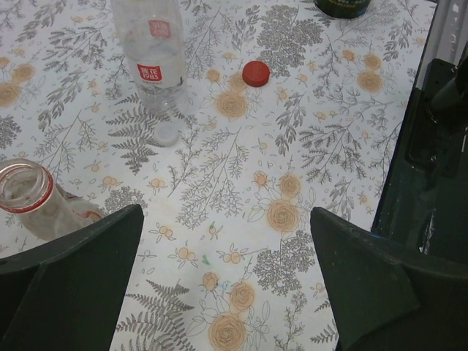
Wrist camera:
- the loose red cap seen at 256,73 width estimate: 3.9 centimeters.
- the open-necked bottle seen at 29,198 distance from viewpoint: 20.7 centimeters.
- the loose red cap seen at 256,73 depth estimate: 41.7 centimeters.
